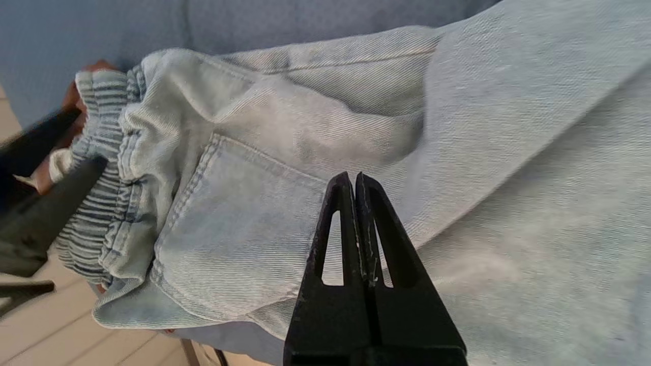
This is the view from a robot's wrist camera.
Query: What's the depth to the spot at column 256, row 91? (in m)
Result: 0.222
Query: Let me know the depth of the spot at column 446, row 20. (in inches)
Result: 7.2
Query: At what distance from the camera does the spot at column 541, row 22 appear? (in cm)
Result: 13.0
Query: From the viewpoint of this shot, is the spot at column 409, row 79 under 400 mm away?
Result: yep
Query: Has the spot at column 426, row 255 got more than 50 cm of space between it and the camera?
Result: nope
